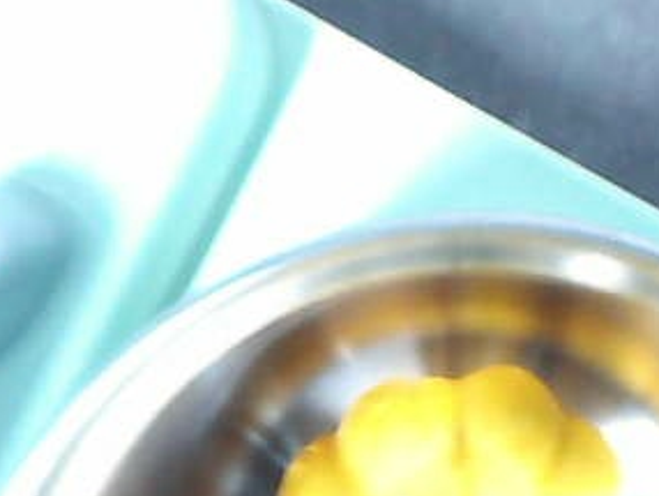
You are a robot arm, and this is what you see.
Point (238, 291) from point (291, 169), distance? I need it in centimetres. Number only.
9.3
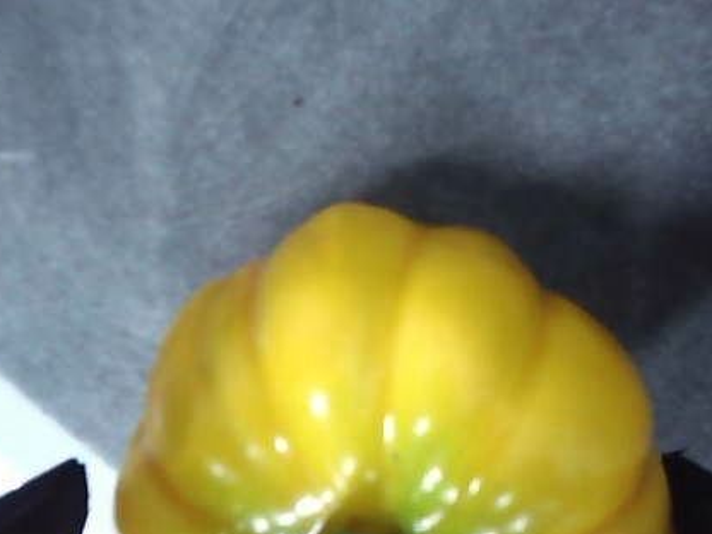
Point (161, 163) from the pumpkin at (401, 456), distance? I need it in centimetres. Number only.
7.9
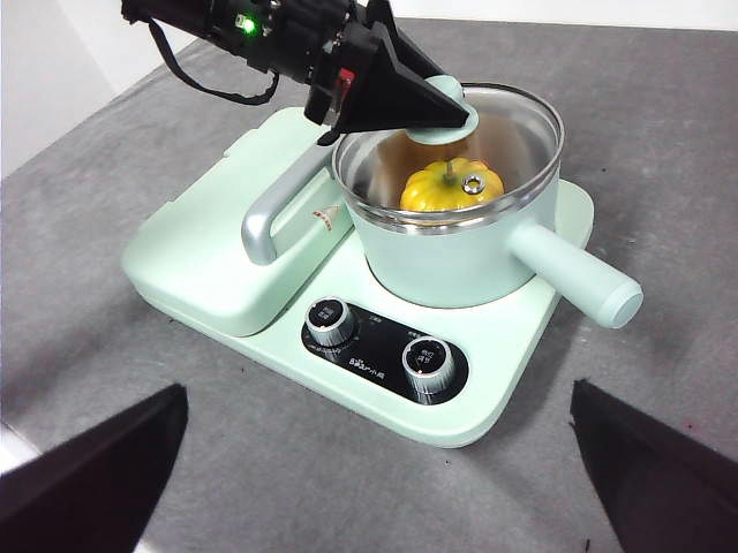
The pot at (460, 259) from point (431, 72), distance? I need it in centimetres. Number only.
12.9
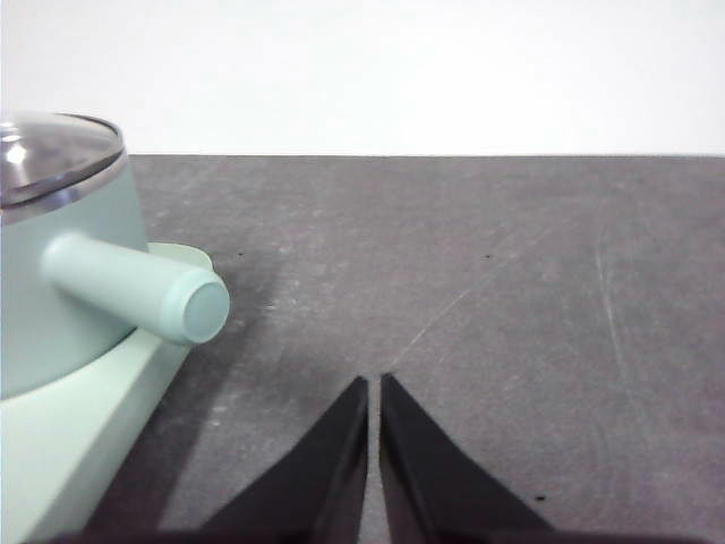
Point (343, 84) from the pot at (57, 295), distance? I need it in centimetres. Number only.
51.9
